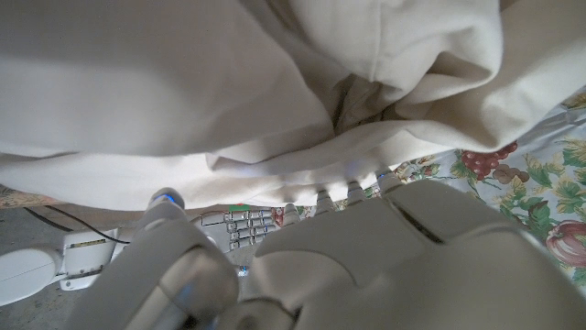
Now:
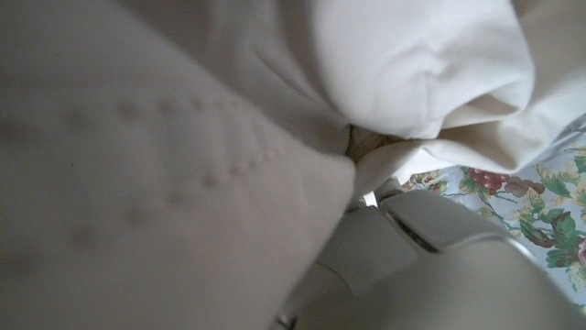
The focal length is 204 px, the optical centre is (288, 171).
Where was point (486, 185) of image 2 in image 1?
[476, 170]
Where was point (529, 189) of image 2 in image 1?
[515, 177]
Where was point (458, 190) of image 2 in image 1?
[449, 173]
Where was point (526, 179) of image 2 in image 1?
[514, 167]
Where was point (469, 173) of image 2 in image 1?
[461, 158]
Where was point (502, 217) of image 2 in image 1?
[485, 202]
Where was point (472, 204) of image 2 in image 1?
[460, 188]
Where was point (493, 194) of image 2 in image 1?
[481, 180]
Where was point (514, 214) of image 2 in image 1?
[496, 199]
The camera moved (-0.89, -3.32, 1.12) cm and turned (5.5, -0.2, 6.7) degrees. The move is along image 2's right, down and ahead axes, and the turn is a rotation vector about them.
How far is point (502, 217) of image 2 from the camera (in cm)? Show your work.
In image 1: (485, 202)
Lens distortion: small
With the camera's turn undone = (485, 202) rotated by (-5.5, 0.2, -6.7) degrees = (493, 199)
Disparity in y = 199 - 217 = -18 px
Pixels from centre = 199 - 171 = 28 px
Depth = (focal length * move down - pixels from centre * move ahead) / disparity = (204 * (-3.32) - 28 * 1.12) / (-18) = (-677.28 - 31.36) / (-18) = -708.64 / (-18) = 39.4 cm
